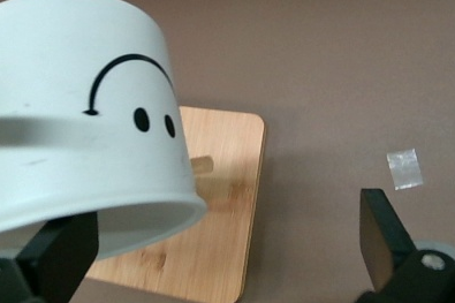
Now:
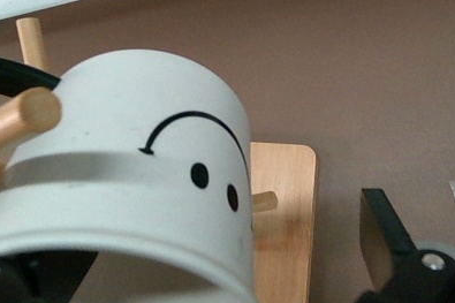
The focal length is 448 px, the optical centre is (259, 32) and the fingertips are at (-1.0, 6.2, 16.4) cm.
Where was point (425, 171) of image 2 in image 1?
[365, 143]
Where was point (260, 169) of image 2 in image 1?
[211, 136]
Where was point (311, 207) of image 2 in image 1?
[256, 173]
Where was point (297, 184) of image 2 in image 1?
[244, 151]
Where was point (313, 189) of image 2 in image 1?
[259, 155]
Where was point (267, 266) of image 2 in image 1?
[211, 226]
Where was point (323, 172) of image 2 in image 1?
[269, 140]
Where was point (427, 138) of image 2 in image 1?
[370, 113]
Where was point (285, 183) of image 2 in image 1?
[233, 149]
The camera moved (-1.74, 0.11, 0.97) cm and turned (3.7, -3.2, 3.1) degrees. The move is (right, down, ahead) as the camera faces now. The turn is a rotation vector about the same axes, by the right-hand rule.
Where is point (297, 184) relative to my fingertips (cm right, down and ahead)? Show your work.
In image 1: (244, 151)
Lens distortion: small
Corrected for the turn = (244, 151) rotated by (-3.7, 3.2, -3.1) degrees = (276, 183)
Shift in x = 276 - 297 = -21 px
Pixels from centre = 276 - 259 = 17 px
Depth = (focal length × move right - pixels from centre × move ahead) / shift = (448 × (-1.74) - 17 × 0.97) / (-21) = (-779.52 - 16.49) / (-21) = -796.01 / (-21) = 37.9 cm
Right of the camera = (x - centre x) × depth / focal length = (297 - 259) × 37.9 / 448 = 3.2 cm
Down from the camera = (y - centre y) × depth / focal length = (184 - 32) × 37.9 / 448 = 12.9 cm
From the fingertips = (right, down, depth) - fingertips = (3.2, 12.9, 37.9) - (-1.0, 6.2, 16.4) = (4.2, 6.7, 21.5) cm
Would the fingertips close on that exact spot? no
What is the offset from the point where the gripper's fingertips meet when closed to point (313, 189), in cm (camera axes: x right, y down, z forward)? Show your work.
In image 1: (259, 155)
Lens distortion: small
Corrected for the turn = (259, 155) rotated by (-3.7, 3.2, -3.1) degrees = (292, 186)
Shift in x = 292 - 313 = -21 px
Pixels from centre = 292 - 259 = 33 px
Depth = (focal length × move right - pixels from centre × move ahead) / shift = (448 × (-1.74) - 33 × 0.97) / (-21) = (-779.52 - 32.01) / (-21) = -811.53 / (-21) = 38.6 cm
Right of the camera = (x - centre x) × depth / focal length = (313 - 259) × 38.6 / 448 = 4.7 cm
Down from the camera = (y - centre y) × depth / focal length = (189 - 32) × 38.6 / 448 = 13.5 cm
From the fingertips = (right, down, depth) - fingertips = (4.7, 13.5, 38.6) - (-1.0, 6.2, 16.4) = (5.7, 7.3, 22.2) cm
Would the fingertips close on that exact spot? no
